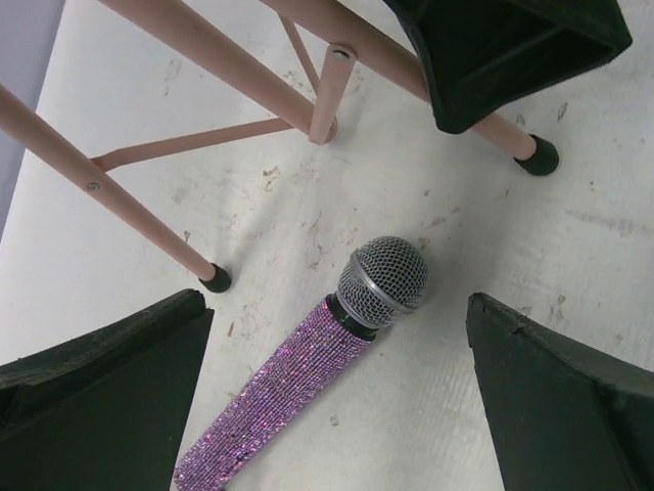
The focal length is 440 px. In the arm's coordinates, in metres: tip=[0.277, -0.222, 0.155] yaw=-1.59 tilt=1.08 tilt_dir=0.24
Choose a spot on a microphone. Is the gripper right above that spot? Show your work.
Microphone: pixel (378, 296)
Where the gripper would land: (442, 306)
Offset right in the image ~ -0.024 m
Offset up in the image ~ 0.006 m
Image right, in the arm's axes = (cos(yaw), sin(yaw)) = (cos(-1.59), sin(-1.59)) = (-0.019, -1.000)
Image up, in the arm's axes = (-sin(yaw), cos(yaw)) = (1.000, -0.019)
Move = offset right * image right + offset up * image up = -0.024 * (-0.019, -1.000) + 0.006 * (1.000, -0.019) = (0.006, 0.024) m
New position = tip + move = (0.277, -0.222) + (0.006, 0.024) = (0.283, -0.198) m
Length of the move = sqrt(0.006**2 + 0.024**2) = 0.025 m
Lined up (within 0.02 m)? 0.025 >= 0.02, so no
